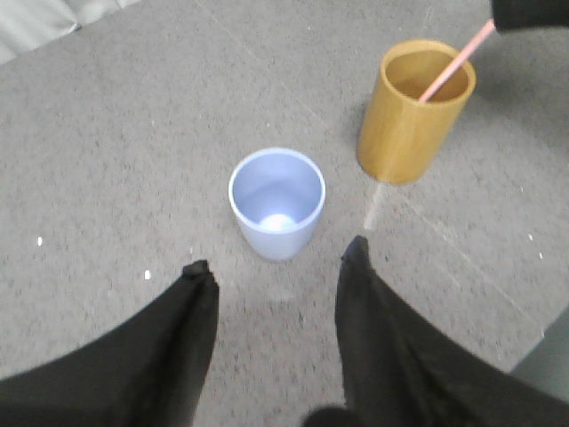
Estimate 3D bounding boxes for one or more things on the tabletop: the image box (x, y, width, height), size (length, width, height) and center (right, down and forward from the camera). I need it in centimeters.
1. light blue cup: [228, 148, 97, 114], [7.6, 7.4, 10.9], [-0.6, 0.4, 39.6] cm

